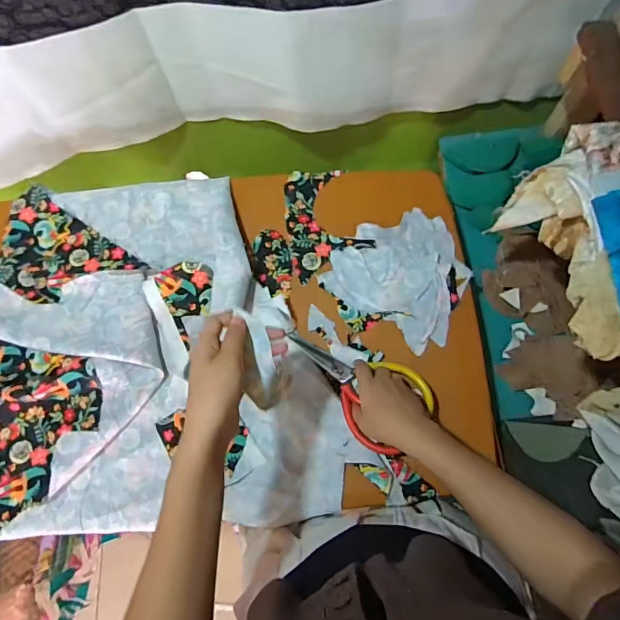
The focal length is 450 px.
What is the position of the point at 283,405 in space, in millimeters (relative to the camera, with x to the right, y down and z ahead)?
(-35, 125, 586)

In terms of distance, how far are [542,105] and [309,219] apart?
532mm

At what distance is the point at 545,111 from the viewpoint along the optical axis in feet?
2.700

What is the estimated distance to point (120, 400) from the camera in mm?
589

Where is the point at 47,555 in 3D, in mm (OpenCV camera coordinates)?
(-640, 600, 1095)

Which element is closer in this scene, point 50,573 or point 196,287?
point 196,287

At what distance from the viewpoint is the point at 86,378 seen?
1.908 ft

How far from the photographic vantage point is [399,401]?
1.662 feet

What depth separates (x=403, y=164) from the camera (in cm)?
90.3

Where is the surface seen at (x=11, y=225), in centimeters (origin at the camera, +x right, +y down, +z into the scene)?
(-44.2, -12.5, 66.5)

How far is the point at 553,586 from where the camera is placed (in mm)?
367

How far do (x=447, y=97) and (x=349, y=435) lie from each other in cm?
61.0

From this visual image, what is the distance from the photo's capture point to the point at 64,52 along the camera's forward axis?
0.672 meters

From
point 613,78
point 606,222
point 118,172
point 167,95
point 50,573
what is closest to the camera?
point 606,222

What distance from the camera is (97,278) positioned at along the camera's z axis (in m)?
0.630

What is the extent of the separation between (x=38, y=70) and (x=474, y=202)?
2.407 feet

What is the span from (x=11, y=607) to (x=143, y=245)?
0.838 m

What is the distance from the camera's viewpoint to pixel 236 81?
2.448ft

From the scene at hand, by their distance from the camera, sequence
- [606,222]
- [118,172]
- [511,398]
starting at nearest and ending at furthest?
[606,222], [511,398], [118,172]

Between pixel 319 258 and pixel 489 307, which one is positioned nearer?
pixel 319 258

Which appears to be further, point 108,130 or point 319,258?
point 108,130

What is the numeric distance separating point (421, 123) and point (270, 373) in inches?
25.48

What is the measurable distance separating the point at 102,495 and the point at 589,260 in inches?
24.73
